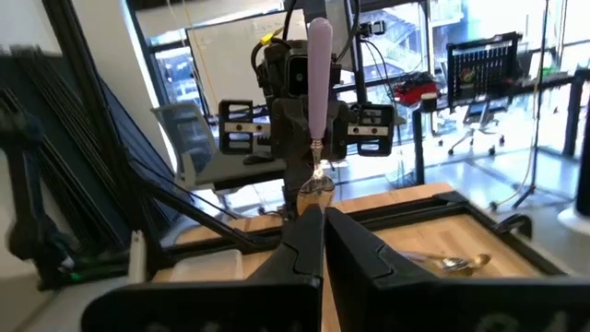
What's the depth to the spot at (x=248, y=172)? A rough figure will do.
42 inches

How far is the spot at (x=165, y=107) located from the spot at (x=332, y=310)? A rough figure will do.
78 inches

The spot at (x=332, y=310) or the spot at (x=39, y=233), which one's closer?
the spot at (x=332, y=310)

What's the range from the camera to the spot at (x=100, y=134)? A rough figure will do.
23 inches

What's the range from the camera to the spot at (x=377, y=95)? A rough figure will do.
124 inches

